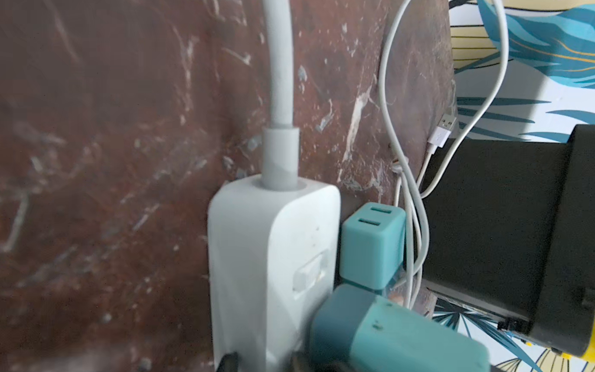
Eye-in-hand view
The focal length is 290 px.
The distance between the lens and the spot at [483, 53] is 15 inches.
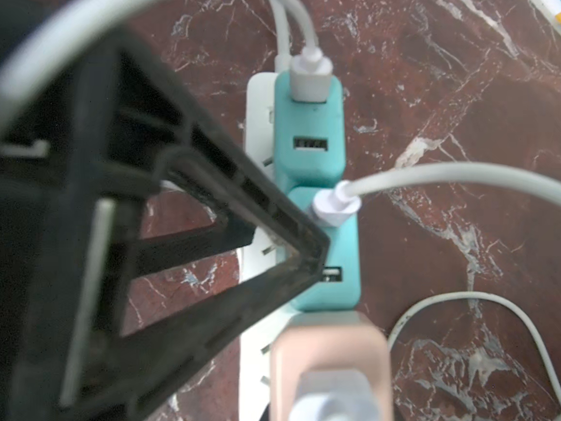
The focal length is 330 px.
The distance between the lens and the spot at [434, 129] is 8 inches.
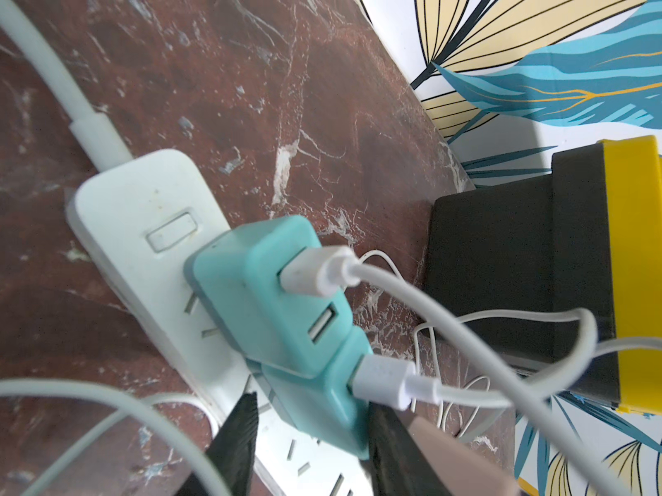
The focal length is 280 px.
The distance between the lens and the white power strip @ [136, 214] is 3 inches.
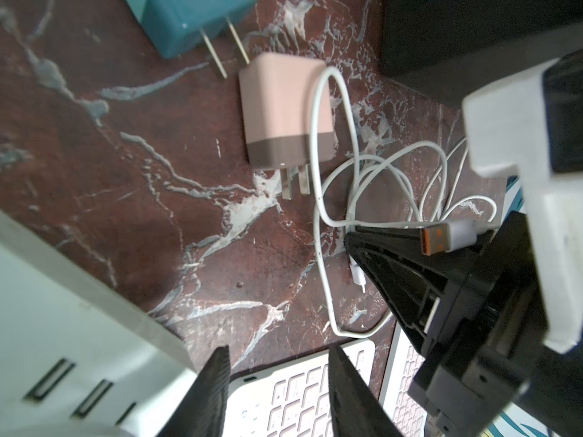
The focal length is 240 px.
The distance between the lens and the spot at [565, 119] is 3 inches.
